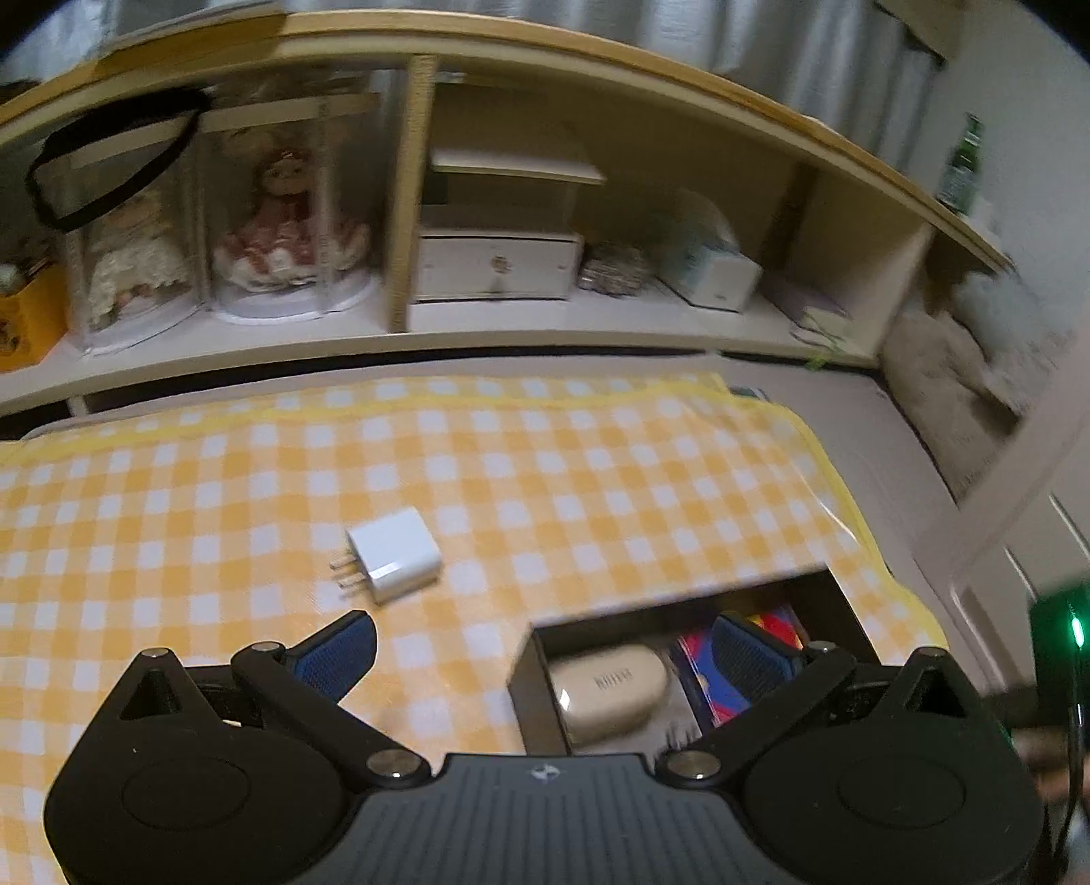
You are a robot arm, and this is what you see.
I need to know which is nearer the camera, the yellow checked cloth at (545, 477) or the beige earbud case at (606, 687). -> The beige earbud case is closest.
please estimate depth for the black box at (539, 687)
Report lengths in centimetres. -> About 20.9 cm.
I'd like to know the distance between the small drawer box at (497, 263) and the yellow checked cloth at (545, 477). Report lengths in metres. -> Around 0.258 m, point to point.
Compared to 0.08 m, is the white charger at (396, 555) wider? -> Nope.
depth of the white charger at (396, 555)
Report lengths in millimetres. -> Close to 266 mm.
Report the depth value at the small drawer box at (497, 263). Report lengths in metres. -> The depth is 0.475 m.
